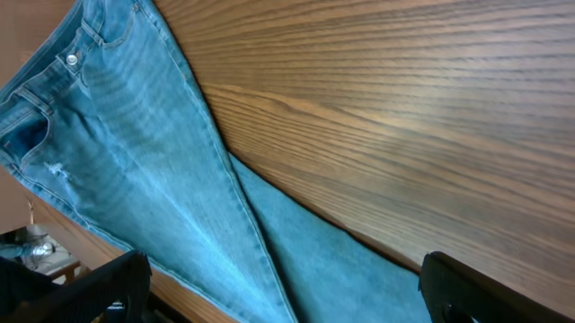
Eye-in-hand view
Seen from the camera, the surface at (351, 135) lies at a depth of 11.0 inches.
The Euclidean distance from the surface at (460, 70) to the surface at (335, 56) measures 4.2 inches.
The scene depth at the surface at (186, 165) is 14.7 inches.
The surface at (22, 238) lies at a distance from the surface at (362, 50) of about 162.8 inches.
The estimated depth of the surface at (460, 70) from the camera is 9.0 inches.
